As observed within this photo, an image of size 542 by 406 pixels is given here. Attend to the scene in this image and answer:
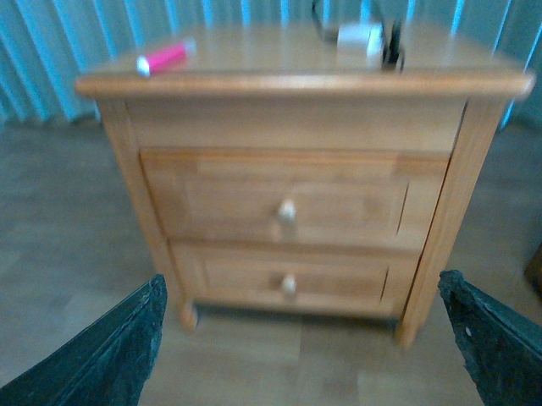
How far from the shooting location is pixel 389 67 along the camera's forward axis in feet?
1.12

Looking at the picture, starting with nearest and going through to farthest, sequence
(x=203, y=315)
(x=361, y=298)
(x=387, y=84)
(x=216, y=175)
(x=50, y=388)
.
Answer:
(x=50, y=388) → (x=387, y=84) → (x=216, y=175) → (x=361, y=298) → (x=203, y=315)

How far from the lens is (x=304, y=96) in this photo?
0.35 m

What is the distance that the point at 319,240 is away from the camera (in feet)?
1.57

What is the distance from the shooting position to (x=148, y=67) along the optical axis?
0.37 meters

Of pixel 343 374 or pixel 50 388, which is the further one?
pixel 343 374

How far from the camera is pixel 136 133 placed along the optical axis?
417mm

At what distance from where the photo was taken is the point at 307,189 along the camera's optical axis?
1.408 feet

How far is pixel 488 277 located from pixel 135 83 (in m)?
0.80

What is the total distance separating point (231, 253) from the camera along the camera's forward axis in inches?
20.38

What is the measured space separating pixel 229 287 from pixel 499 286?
596 mm

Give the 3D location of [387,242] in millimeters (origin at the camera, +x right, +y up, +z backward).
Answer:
(161, -49, -468)

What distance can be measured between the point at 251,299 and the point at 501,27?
1407 millimetres

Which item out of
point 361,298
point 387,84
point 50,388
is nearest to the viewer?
point 50,388

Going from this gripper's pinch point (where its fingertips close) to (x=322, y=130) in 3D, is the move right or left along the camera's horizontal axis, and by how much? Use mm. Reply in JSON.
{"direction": "right", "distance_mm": 50}

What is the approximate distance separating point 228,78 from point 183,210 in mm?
202

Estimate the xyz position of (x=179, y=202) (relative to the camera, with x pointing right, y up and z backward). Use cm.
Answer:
(-12.7, 0.6, -46.9)

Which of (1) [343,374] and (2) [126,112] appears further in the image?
(1) [343,374]

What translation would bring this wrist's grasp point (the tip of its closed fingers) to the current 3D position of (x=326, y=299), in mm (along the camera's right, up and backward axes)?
(83, -130, -459)

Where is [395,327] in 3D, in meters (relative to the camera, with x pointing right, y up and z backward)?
(0.242, -0.237, -0.657)

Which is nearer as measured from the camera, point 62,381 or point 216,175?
point 62,381

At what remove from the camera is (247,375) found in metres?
0.60

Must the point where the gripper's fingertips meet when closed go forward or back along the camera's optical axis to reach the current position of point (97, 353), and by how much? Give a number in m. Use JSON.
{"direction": "back", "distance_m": 0.032}

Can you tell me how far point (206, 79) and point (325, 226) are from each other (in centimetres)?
24.0

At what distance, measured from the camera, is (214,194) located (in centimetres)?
45.3

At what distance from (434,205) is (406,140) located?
10.2 cm

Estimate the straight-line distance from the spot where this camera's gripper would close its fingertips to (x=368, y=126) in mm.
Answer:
311
